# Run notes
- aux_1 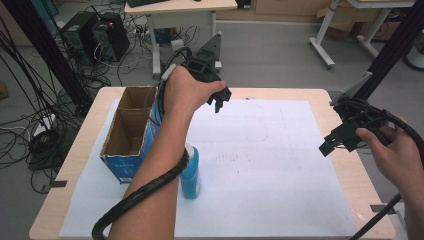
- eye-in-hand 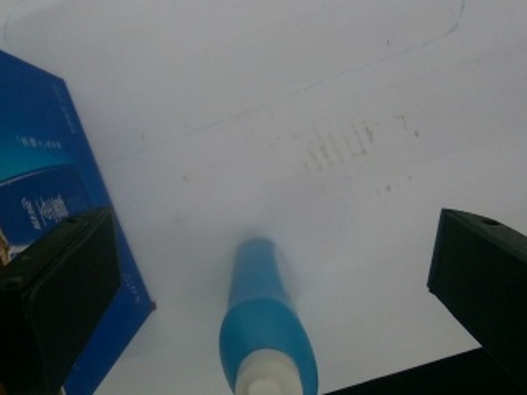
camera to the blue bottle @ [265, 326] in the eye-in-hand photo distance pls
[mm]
Approximately 186 mm.

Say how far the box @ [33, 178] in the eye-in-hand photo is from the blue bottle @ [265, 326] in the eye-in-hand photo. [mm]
Approximately 176 mm.

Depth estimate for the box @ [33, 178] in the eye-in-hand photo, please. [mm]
Approximately 224 mm.

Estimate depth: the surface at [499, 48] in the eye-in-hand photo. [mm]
Approximately 343 mm.

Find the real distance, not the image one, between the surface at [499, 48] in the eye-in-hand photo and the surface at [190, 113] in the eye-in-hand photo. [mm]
Approximately 291 mm.

